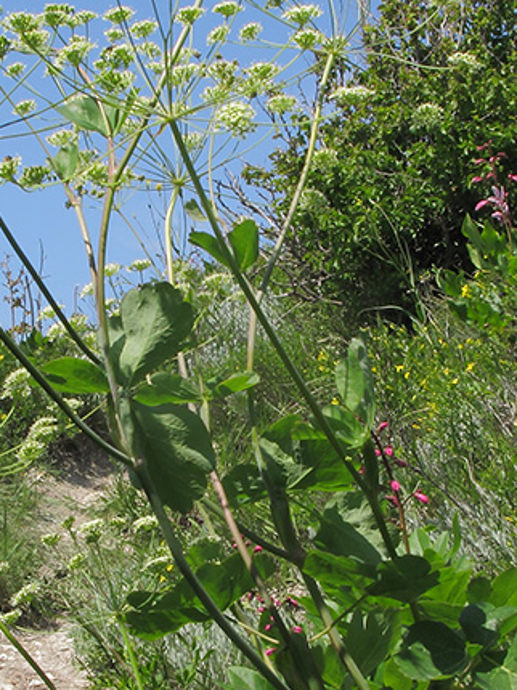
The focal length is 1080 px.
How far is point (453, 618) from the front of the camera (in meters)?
1.46

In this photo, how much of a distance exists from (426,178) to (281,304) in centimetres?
137

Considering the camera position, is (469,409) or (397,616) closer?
(397,616)

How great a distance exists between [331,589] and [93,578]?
3634 millimetres

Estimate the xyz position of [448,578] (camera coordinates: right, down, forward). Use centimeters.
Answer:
(28, 34, 157)

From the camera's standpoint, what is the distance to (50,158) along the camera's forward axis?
74.4 inches

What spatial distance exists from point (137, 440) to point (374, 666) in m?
0.48

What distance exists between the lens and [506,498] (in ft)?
12.6

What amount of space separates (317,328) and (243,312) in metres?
0.54

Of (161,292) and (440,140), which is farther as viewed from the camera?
(440,140)

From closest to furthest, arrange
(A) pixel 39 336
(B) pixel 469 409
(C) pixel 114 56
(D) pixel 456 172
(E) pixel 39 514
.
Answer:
(C) pixel 114 56, (A) pixel 39 336, (B) pixel 469 409, (E) pixel 39 514, (D) pixel 456 172

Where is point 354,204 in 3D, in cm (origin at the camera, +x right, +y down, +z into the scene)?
(66, -96, 775)

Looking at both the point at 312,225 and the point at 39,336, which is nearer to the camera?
the point at 39,336

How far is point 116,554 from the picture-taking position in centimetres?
521

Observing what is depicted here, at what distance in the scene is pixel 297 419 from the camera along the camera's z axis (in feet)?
5.24

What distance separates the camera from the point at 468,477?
4214 mm

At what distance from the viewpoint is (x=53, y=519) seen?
669 cm

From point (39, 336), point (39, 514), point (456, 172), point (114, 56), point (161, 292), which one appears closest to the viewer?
point (161, 292)

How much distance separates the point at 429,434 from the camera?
15.8ft

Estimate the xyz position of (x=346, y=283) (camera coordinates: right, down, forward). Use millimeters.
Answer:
(625, -431, 7939)

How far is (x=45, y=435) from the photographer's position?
8.49 ft

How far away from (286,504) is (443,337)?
462cm

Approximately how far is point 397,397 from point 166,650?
1841mm
